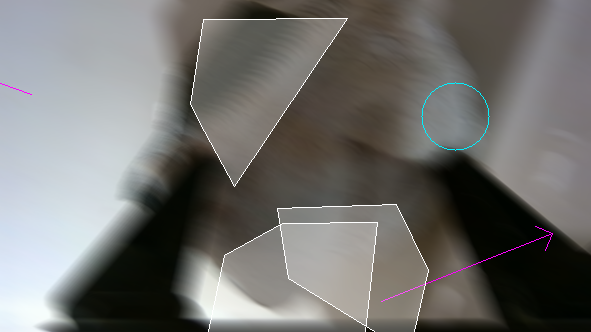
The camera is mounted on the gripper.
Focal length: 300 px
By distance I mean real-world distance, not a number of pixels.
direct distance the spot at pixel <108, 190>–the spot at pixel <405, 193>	148mm
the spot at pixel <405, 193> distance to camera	143mm
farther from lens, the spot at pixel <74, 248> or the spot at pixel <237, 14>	the spot at pixel <74, 248>
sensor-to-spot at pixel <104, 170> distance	150mm
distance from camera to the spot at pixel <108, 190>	154mm
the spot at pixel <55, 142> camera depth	142mm
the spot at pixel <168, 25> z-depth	135mm
